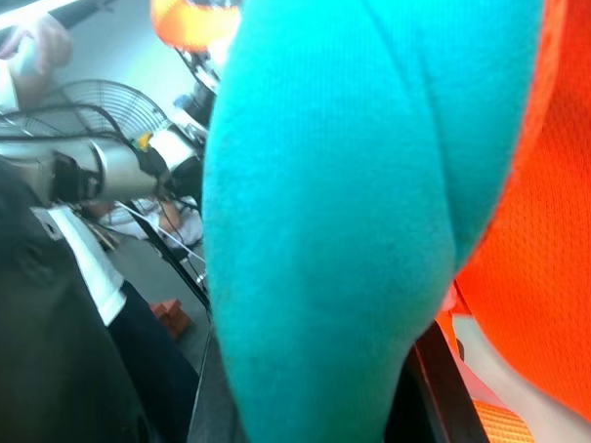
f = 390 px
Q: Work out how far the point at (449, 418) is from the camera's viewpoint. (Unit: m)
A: Estimated at 0.058 meters.
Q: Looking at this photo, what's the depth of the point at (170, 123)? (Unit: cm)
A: Somewhere near 43.2 centimeters.
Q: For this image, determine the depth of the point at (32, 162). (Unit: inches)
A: It's 12.6 inches away.
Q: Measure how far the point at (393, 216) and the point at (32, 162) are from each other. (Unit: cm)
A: Approximately 36.3 centimeters.
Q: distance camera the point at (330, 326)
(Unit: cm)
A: About 5.2 centimeters.
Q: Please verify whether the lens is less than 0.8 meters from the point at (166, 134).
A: yes
